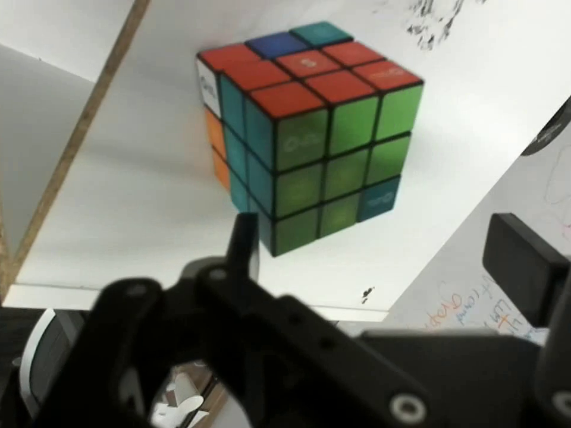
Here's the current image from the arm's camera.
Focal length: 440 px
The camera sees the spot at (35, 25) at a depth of 39 cm.
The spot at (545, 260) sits 13 cm from the camera.
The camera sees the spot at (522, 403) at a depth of 7 cm.
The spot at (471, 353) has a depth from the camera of 9 cm.
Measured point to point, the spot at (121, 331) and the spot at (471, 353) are 7 cm apart.
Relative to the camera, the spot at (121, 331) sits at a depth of 9 cm.
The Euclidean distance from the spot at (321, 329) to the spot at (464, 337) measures 3 cm.
